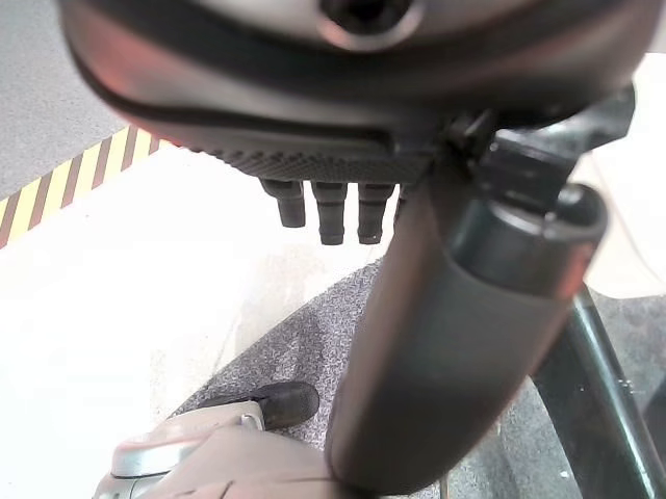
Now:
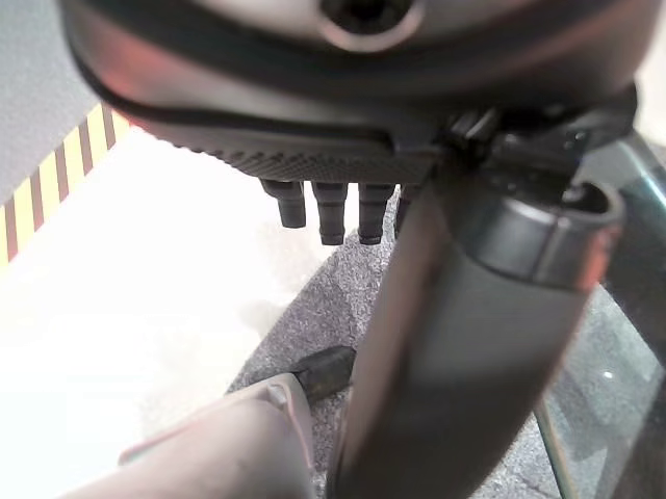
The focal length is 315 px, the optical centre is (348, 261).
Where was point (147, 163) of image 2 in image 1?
[154, 184]
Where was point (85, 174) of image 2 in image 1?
[95, 183]
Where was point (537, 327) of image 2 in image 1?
on the gripper
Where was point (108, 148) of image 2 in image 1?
[122, 164]
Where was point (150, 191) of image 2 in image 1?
[151, 209]
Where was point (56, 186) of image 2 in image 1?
[65, 190]
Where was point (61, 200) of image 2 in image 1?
[66, 203]
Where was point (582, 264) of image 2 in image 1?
on the gripper
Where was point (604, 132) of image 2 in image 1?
on the gripper
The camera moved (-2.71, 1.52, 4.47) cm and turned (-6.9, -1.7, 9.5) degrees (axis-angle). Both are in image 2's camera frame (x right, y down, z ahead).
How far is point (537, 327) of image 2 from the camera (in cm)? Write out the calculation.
In image 1: it moves with the camera, so can't triangulate
Estimated depth ≈ 6.2 cm
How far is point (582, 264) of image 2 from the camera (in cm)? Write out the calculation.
In image 1: it moves with the camera, so can't triangulate
Estimated depth ≈ 5.5 cm
